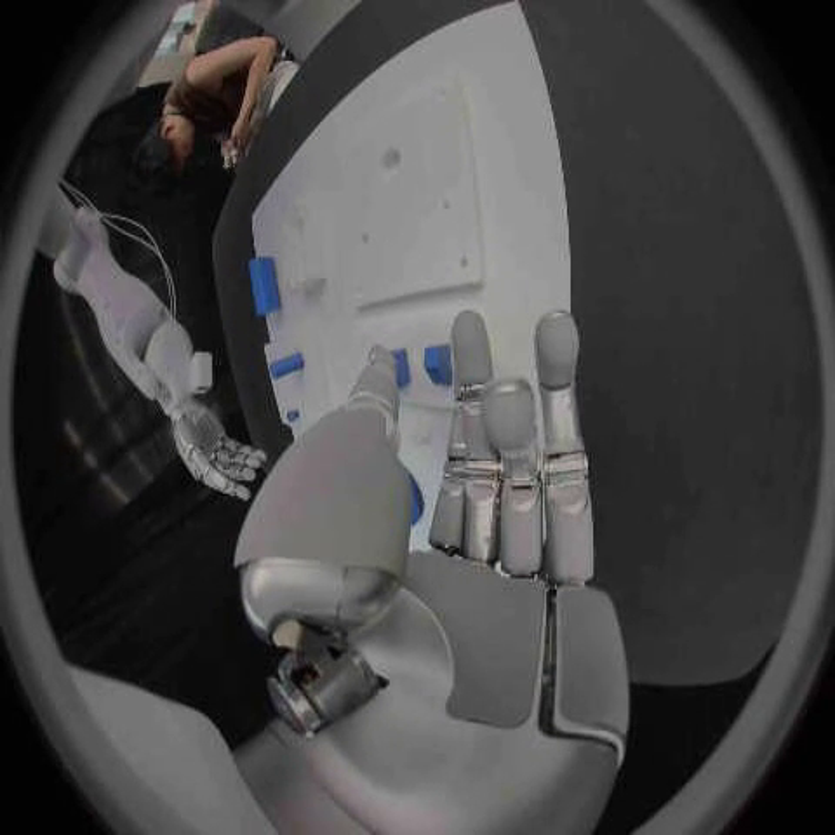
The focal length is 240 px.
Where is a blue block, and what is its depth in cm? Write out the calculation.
Pixel: (261, 270)
Edge pixels: (260, 258), (269, 312)
Size in pixels = √((269 − 260)² + (312 − 258)²) = 55 px
Actual size ≈ 5.9 cm
Depth = focal length × actual size / size in pixels = 240 × 5.9 / 55 = 25.7 cm
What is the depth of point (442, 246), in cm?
13.7
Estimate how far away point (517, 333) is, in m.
0.137
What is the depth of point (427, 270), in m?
0.149
